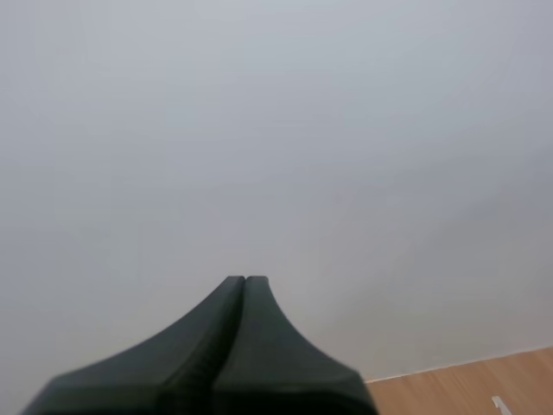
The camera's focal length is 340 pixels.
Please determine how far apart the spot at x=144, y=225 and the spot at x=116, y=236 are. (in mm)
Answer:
34
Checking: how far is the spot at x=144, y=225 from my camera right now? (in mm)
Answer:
362
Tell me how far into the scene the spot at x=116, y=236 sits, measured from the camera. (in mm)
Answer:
363
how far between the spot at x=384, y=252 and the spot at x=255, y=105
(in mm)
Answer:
240
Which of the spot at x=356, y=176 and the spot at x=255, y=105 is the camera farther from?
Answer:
spot at x=356, y=176
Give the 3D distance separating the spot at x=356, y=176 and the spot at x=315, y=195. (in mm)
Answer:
49
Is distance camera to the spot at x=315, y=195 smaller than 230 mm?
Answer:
nope
